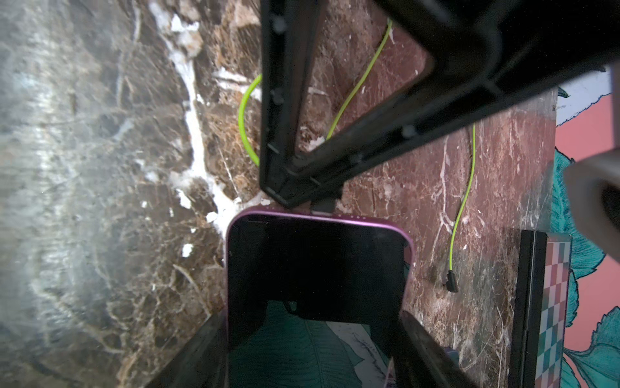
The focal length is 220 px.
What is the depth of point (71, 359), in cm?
9.3
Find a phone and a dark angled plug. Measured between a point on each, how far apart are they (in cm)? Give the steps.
Phone: pixel (306, 298), depth ≈ 8.3 cm
Dark angled plug: pixel (450, 285), depth ≈ 22.2 cm
Difference in the image plane ≈ 15.5 cm
Depth difference = 22.2 - 8.3 = 13.9 cm
Straight-line distance = √(difference in the image plane² + depth difference²) = √(15.5² + 13.9²) = 20.8 cm
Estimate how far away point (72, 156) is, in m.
0.091
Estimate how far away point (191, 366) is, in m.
0.063
